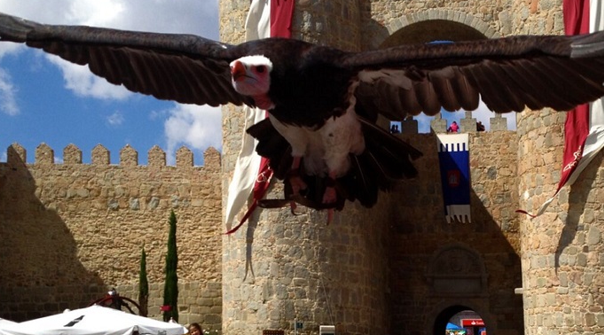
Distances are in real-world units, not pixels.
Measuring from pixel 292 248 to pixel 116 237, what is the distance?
23.5 feet

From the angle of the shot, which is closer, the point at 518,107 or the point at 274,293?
the point at 518,107

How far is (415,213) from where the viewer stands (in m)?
25.2

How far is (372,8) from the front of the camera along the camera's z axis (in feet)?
78.8

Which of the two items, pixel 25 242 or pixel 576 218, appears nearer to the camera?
pixel 576 218

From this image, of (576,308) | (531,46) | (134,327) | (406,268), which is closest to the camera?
(531,46)

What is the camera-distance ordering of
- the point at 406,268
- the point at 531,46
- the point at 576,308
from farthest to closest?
the point at 406,268 → the point at 576,308 → the point at 531,46

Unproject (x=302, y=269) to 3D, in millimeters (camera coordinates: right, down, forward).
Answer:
(18, 2121, 21447)

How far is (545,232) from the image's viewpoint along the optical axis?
20.4m

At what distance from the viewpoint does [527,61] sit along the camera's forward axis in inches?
181

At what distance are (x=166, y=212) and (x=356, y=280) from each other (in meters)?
6.63

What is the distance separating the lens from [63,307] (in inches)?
1053

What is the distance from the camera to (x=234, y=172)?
68.9 ft

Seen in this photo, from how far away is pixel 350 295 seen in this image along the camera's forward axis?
22.1 m

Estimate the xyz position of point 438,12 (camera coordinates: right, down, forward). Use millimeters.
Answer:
(3186, -3615, 24122)

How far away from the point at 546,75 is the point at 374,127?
95cm

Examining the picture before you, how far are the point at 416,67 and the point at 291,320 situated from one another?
16879 millimetres

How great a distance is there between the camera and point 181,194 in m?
26.9

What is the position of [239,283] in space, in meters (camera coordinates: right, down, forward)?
(-1.33, 2.44, 21.97)

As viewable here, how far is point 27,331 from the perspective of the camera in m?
12.5

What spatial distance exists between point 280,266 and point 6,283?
901 centimetres

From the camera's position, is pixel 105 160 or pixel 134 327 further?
pixel 105 160

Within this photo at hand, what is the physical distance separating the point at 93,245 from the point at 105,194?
1.33 metres
